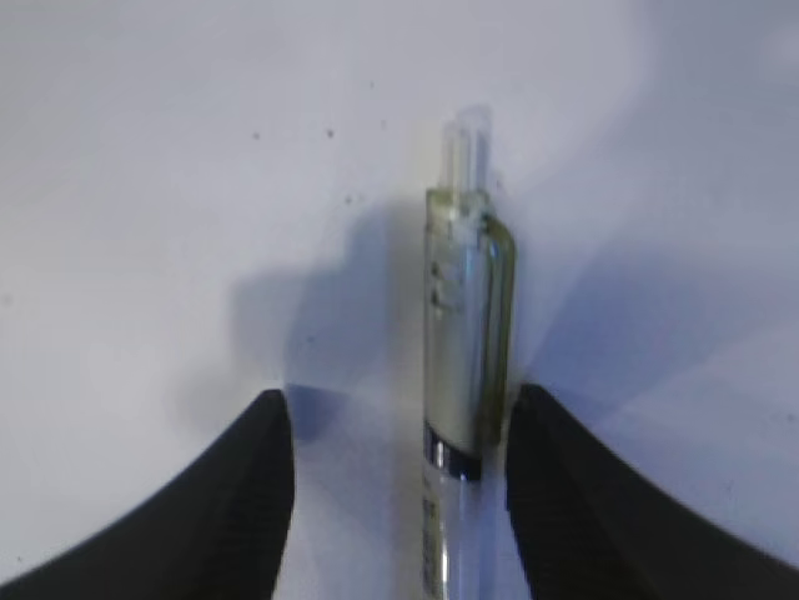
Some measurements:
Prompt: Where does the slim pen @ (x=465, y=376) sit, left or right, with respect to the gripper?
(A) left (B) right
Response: B

